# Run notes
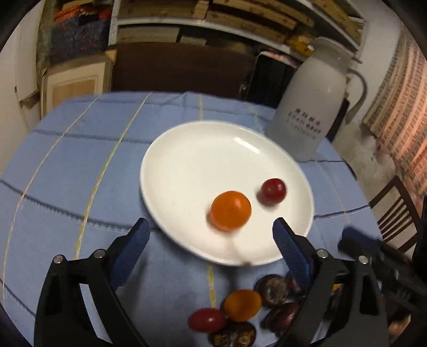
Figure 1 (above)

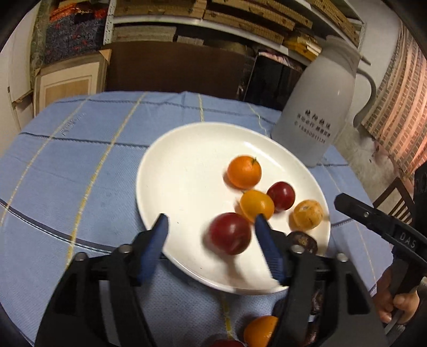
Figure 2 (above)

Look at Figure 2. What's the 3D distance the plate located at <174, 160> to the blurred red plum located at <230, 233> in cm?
Roughly 12.5 centimeters.
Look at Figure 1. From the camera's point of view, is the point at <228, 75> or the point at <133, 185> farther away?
That's the point at <228, 75>.
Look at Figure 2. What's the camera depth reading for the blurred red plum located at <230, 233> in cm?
About 13.5 centimeters.
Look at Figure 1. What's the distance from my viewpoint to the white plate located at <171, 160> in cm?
About 24.2 centimeters from the camera.
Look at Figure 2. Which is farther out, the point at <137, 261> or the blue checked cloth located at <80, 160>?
The blue checked cloth located at <80, 160> is deeper.
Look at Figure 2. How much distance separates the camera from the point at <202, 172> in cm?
I'd estimate 22.3 centimeters.
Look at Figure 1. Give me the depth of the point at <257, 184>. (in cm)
It's 26.1 centimeters away.
